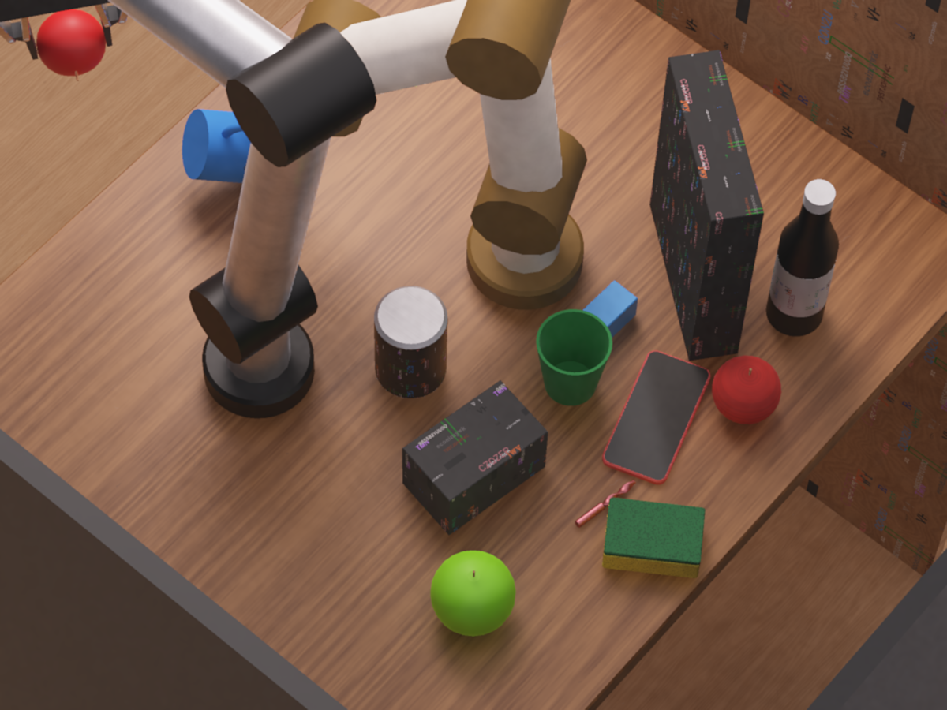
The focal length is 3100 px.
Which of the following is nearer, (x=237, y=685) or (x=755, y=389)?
(x=237, y=685)

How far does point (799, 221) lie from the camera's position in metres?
3.083

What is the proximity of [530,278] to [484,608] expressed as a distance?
39.6 cm

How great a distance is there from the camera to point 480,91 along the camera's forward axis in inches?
115.37

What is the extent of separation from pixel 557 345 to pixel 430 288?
162mm

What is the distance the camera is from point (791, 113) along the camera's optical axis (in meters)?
3.367

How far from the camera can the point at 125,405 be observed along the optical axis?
3.172 m

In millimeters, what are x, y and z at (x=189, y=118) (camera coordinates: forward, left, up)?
(3254, 298, 248)

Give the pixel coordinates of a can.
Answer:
(410, 341)

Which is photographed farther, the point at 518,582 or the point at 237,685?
the point at 518,582

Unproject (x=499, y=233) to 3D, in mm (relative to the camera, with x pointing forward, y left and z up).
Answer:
(3136, -27, 123)

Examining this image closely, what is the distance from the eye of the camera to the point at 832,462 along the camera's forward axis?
4.053m

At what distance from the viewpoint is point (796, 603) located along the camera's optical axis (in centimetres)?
407.8

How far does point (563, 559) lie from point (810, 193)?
43.9 centimetres

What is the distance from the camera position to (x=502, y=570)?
3013 mm

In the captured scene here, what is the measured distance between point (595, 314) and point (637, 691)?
3.117 ft

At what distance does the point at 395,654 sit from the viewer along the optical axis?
9.971 feet

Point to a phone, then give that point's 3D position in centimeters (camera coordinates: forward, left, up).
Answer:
[656, 417], at (316.7, -18.7, -6.4)
